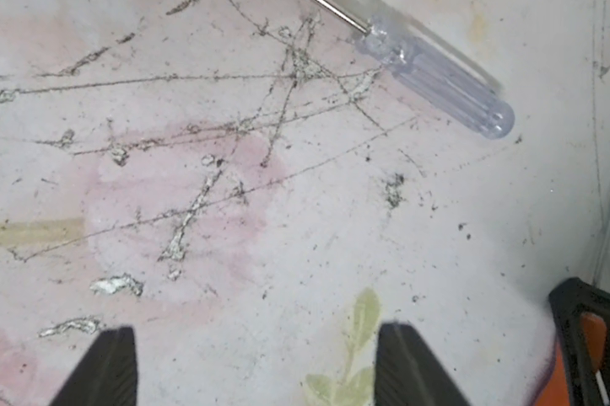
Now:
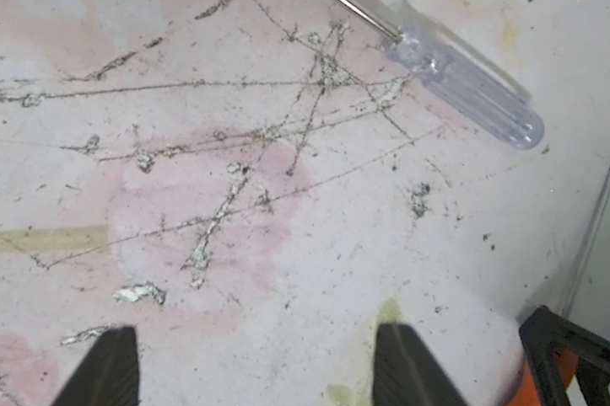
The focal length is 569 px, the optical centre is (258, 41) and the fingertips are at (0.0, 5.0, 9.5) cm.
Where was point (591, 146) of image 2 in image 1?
[563, 136]
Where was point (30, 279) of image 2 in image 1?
[8, 271]
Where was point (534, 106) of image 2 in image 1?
[505, 96]
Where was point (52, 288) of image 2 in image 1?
[30, 280]
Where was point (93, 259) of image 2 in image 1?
[70, 251]
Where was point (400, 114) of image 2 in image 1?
[373, 105]
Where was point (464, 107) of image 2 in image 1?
[435, 98]
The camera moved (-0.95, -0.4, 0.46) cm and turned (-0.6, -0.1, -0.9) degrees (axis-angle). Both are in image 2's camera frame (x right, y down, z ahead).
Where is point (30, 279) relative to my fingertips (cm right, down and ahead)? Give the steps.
In image 1: (8, 271)
Lens distortion: small
Without the rotation = (8, 271) rotated by (0.6, 0.1, 0.9) degrees = (7, 260)
Shift in x = 7 - 30 = -23 px
Pixels from centre = 7 - 258 = -251 px
Depth = (focal length * move right - pixels from centre * move ahead) / shift = (569 * (-0.95) - (-251) * 0.46) / (-23) = (-540.55 - (-115.46)) / (-23) = -425.09 / (-23) = 18.5 cm
Right of the camera ≈ -7.4 cm
Down from the camera ≈ 7.3 cm
Offset = (right, down, depth) - fingertips = (-7.4, 7.3, 18.5) - (0.0, 5.0, 9.5) = (-7.4, 2.3, 9.0) cm
Between the fingers? no
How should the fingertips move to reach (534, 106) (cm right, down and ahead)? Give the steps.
In image 1: (505, 96)
Lens distortion: small
Without the rotation = (505, 96) rotated by (0.6, 0.1, 0.9) degrees = (505, 94)
Shift in x = 505 - 534 = -29 px
Pixels from centre = 505 - 258 = 247 px
Depth = (focal length * move right - pixels from centre * move ahead) / shift = (569 * (-0.95) - 247 * 0.46) / (-29) = (-540.55 - 113.62) / (-29) = -654.17 / (-29) = 22.6 cm
Right of the camera ≈ 11.0 cm
Down from the camera ≈ 2.4 cm
Offset = (right, down, depth) - fingertips = (11.0, 2.4, 22.6) - (0.0, 5.0, 9.5) = (11.0, -2.6, 13.1) cm
Between the fingers? no
